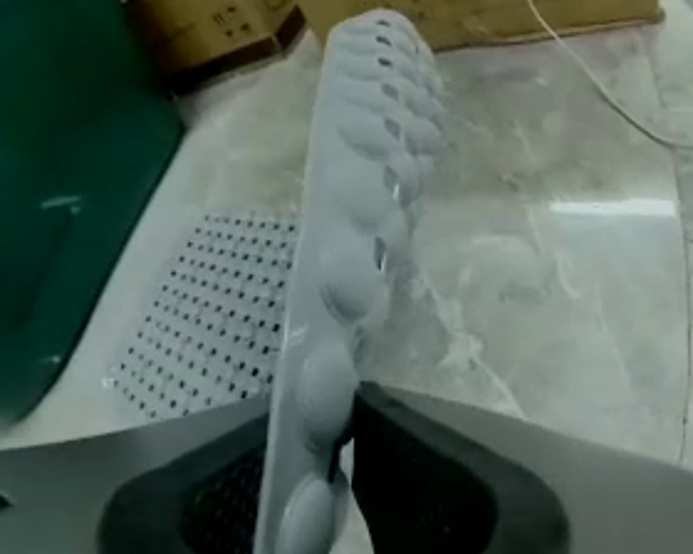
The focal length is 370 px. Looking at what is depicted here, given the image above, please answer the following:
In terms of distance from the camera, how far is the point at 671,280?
272 millimetres

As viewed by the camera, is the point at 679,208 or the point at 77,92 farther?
the point at 77,92

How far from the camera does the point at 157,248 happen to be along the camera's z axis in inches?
25.30

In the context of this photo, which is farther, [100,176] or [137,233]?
[137,233]

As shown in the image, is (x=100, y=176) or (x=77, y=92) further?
(x=100, y=176)

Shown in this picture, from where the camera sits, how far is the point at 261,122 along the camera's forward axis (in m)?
0.694

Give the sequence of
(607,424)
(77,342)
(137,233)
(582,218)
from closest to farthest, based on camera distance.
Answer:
(607,424), (582,218), (77,342), (137,233)

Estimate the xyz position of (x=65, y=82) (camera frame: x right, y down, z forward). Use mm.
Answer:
(-508, -325, 515)

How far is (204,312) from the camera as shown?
1.660 ft

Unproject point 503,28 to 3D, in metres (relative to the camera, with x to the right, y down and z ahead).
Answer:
(0.247, -0.375, 0.469)

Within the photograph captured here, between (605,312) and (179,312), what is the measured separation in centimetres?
52.4

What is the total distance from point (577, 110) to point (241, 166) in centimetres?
54.8

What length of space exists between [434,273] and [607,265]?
0.549ft

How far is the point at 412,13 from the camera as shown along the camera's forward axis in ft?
1.610

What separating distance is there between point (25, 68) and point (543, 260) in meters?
0.792

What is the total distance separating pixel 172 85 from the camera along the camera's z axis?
3.206 feet

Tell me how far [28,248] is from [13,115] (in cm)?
22.1

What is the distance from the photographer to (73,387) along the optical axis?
57.0 centimetres

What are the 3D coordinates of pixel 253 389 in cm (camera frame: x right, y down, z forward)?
(-10.2, 12.7, 41.4)

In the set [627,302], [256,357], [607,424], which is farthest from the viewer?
[256,357]

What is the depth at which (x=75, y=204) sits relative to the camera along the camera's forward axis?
0.585 m

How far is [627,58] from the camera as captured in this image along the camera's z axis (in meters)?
0.380

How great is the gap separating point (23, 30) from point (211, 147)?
0.423 metres
